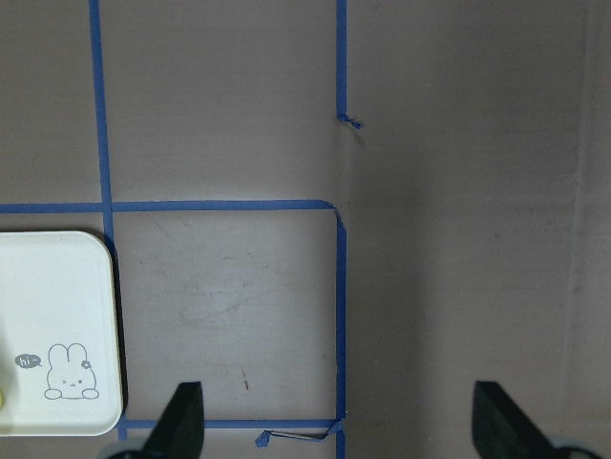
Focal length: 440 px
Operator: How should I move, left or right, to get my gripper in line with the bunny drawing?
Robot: left
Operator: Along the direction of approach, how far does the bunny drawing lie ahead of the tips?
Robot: approximately 30.2cm
